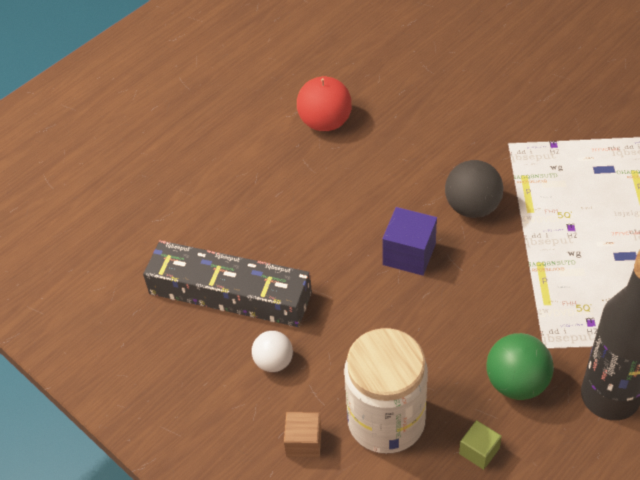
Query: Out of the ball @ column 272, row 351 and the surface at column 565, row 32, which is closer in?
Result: Between the ball @ column 272, row 351 and the surface at column 565, row 32, the lens is nearest to the ball @ column 272, row 351.
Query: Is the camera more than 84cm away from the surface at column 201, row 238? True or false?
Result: true
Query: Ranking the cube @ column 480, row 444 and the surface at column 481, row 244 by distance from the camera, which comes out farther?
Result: Of the cube @ column 480, row 444 and the surface at column 481, row 244, the more distant from the viewpoint is the surface at column 481, row 244.
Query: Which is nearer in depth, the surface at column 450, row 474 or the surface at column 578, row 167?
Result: Between the surface at column 450, row 474 and the surface at column 578, row 167, the one closer to the camera is the surface at column 450, row 474.
